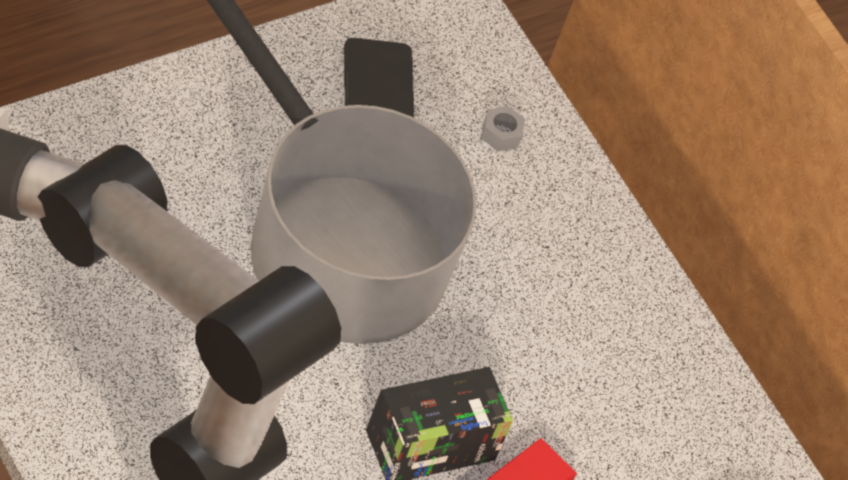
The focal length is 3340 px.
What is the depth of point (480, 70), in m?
3.389
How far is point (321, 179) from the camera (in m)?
3.264
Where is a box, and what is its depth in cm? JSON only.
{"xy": [438, 424], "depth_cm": 304.6}
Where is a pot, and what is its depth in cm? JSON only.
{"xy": [358, 203], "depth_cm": 325.7}
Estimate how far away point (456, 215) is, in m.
3.202
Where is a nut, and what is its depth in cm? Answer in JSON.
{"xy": [499, 136], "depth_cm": 332.0}
